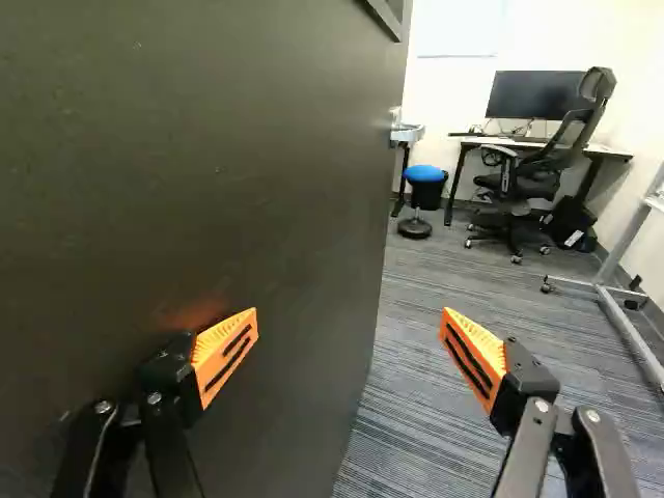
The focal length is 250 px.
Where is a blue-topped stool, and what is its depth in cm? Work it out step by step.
Location: (427, 178)
Edge pixels: (418, 238), (426, 164)
Apparent size = √((426 - 418)² + (238 - 164)²) = 74 px
True size ≈ 61.4 cm
Distance from the camera = focal length · true size / apparent size = 250 · 61.4 / 74 = 207.4 cm
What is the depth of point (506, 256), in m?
2.00
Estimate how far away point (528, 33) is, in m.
2.05
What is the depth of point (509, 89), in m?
2.08
